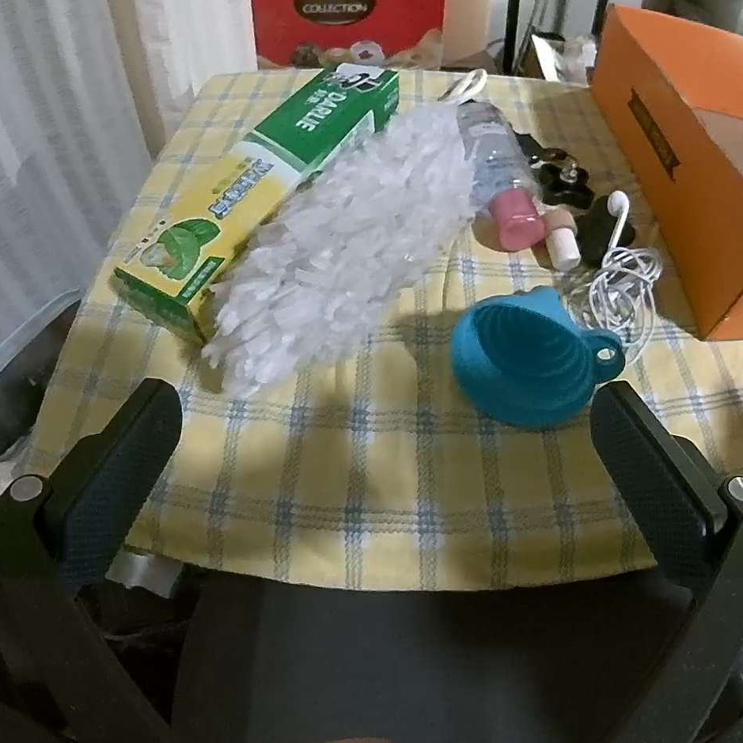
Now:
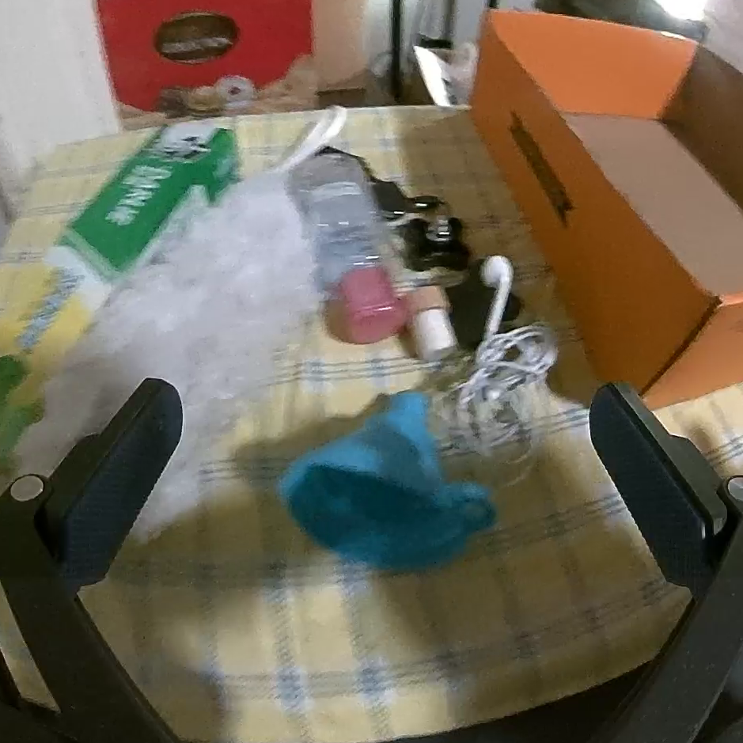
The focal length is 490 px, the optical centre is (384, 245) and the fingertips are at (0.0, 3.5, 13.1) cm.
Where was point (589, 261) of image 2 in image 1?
[688, 209]
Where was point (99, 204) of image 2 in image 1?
[283, 114]
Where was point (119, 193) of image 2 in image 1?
[305, 107]
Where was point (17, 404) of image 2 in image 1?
[209, 255]
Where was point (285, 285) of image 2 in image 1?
[454, 189]
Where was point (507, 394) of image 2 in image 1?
[624, 295]
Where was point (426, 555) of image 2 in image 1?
[556, 414]
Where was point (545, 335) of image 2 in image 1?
[654, 256]
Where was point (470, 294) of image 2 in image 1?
[594, 223]
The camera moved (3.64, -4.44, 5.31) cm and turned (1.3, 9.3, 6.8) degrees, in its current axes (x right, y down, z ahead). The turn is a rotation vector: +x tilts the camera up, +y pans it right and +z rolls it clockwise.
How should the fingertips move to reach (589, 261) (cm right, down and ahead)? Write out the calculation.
In image 1: (688, 209)
Lens distortion: too large to triangulate
Depth by eye: about 22.9 cm
Right of the camera: about 10.2 cm
Down from the camera: about 0.8 cm
From the fingertips = (right, down, depth) - fingertips = (10.2, 0.8, 22.9) - (0.0, 3.5, 13.1) = (10.2, -2.7, 9.8) cm
Between the fingers? no
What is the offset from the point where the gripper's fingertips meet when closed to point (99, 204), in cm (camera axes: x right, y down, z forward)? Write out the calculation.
In image 1: (283, 114)
Lens distortion: too large to triangulate
Depth by eye: about 23.9 cm
Right of the camera: about -15.9 cm
Down from the camera: about -2.3 cm
From the fingertips = (right, down, depth) - fingertips = (-15.9, -2.3, 23.9) - (0.0, 3.5, 13.1) = (-15.9, -5.8, 10.8) cm
Between the fingers? no
